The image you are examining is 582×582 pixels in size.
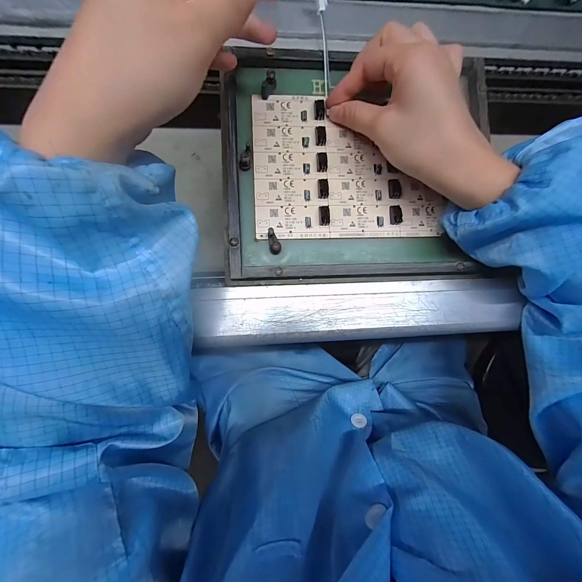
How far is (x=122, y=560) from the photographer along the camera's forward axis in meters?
0.16

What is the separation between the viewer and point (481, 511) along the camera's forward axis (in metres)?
0.20

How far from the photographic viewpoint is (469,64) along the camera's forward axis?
9.91 inches

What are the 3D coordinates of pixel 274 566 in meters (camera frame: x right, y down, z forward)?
(-0.011, 0.187, 0.182)

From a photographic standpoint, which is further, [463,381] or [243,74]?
[463,381]

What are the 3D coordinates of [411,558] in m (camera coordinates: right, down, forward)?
(0.081, 0.180, 0.181)

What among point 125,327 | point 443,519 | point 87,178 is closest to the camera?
point 87,178

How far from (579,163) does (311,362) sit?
0.40m

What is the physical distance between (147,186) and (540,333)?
12.21 inches

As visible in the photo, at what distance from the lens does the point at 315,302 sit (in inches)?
8.91

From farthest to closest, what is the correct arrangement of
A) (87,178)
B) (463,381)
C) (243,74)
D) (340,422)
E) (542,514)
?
(463,381)
(340,422)
(243,74)
(542,514)
(87,178)

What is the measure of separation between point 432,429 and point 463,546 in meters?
0.10

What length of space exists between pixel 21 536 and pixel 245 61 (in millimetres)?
364

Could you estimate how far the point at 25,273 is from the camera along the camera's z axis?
0.12m

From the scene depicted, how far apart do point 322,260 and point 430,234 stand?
0.10 meters

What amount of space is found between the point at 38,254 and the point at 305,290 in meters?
0.17

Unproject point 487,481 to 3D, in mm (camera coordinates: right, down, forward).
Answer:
(156, 151, 214)

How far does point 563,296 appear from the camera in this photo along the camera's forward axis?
0.21m

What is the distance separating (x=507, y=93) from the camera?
296 millimetres

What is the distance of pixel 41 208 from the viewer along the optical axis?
0.360 ft

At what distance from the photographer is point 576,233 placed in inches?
6.79

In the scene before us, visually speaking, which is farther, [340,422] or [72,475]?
[340,422]

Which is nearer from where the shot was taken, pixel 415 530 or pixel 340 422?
pixel 415 530
